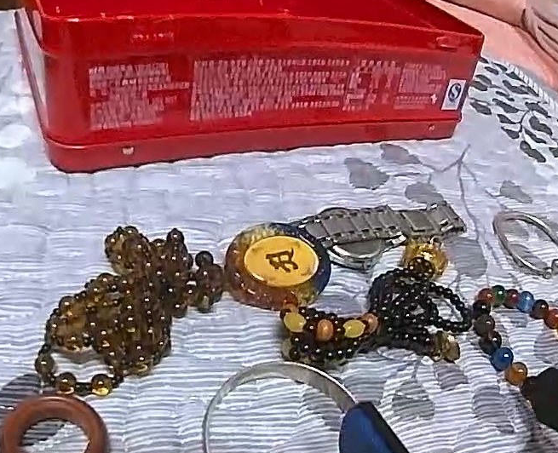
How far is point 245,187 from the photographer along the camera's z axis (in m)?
0.228

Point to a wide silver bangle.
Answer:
[278, 444]

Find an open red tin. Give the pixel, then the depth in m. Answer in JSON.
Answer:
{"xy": [243, 93], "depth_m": 0.225}

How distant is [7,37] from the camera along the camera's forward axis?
0.322 m

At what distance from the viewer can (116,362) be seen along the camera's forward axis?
0.136 m

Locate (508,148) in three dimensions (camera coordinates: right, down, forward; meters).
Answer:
(0.158, -0.053, 0.328)

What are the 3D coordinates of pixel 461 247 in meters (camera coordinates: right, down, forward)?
(0.084, 0.008, 0.229)

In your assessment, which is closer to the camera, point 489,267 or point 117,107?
point 117,107

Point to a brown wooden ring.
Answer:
(53,442)

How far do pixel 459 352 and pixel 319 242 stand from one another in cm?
6.5

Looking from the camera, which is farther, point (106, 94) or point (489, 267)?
point (489, 267)

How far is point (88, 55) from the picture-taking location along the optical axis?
0.181 m

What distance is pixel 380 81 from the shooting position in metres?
0.259

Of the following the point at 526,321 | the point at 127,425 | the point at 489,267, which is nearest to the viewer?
the point at 127,425

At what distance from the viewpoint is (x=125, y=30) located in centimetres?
18.2

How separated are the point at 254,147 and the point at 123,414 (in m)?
0.149

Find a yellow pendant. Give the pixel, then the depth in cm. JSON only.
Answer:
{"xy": [278, 267], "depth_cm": 17.8}

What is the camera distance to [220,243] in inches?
7.71

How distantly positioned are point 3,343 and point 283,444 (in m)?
0.088

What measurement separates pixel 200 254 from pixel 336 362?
58mm

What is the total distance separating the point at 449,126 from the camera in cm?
30.8
